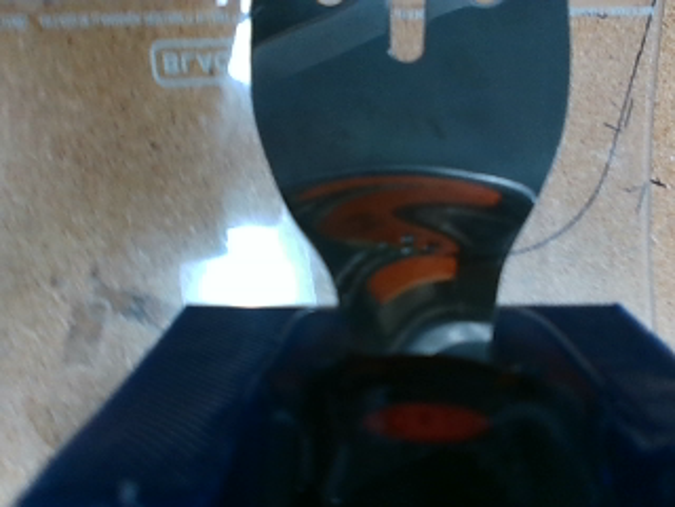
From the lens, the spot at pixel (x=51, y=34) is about 0.220 m away.
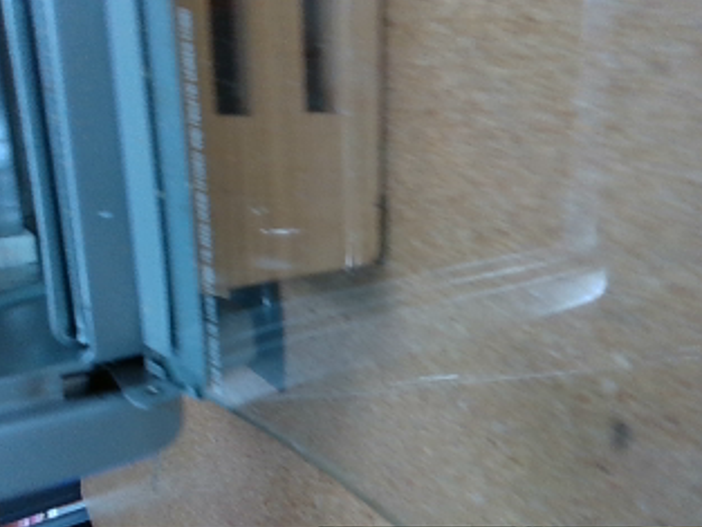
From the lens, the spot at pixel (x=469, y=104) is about 0.166 m away.
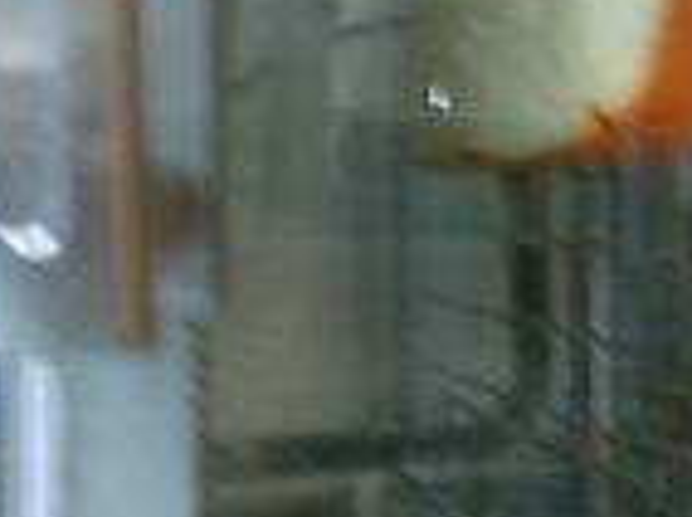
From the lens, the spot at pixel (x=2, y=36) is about 0.156 m away.
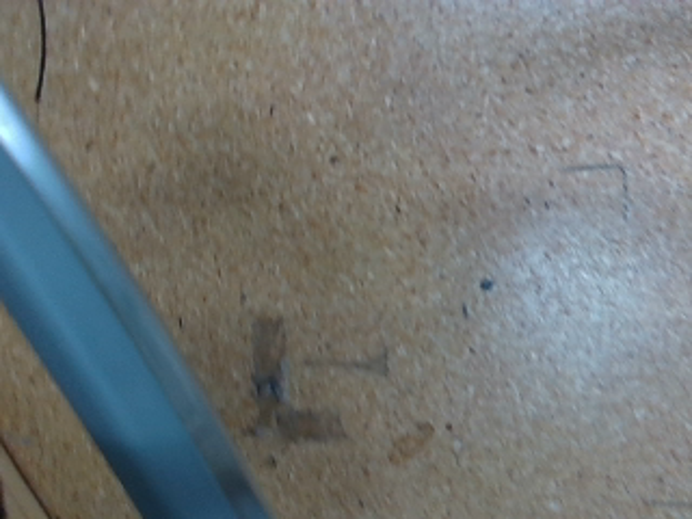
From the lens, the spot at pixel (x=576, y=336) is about 0.201 m away.
